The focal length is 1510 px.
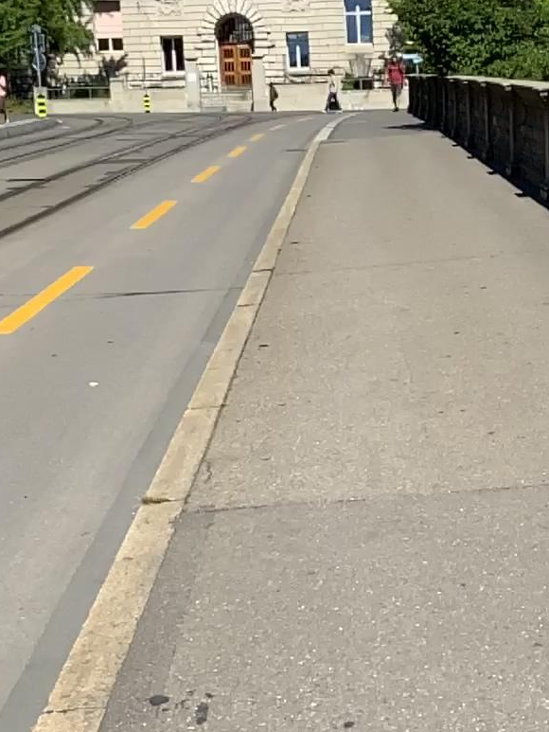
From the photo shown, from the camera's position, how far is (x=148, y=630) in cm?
395

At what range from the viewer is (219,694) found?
350 centimetres

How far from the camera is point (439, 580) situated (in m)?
4.13

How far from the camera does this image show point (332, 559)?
4.38 metres
